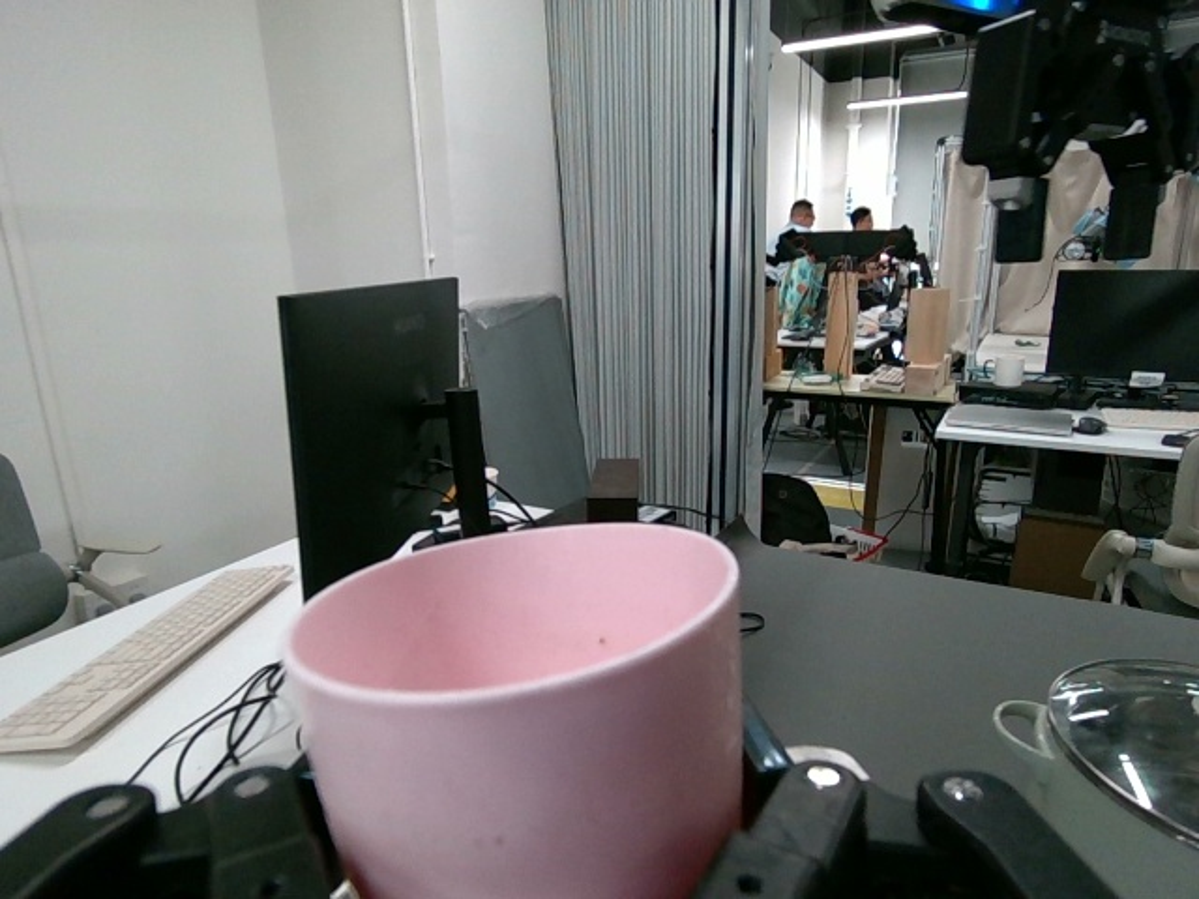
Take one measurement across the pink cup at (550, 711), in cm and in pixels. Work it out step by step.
Actual span ≈ 6.3 cm
Edge pixels: (302, 711), (739, 711)
Span in the image = 739 - 302 = 437 px
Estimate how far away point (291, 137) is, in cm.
237.4
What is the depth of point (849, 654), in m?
0.900
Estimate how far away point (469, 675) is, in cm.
15.0
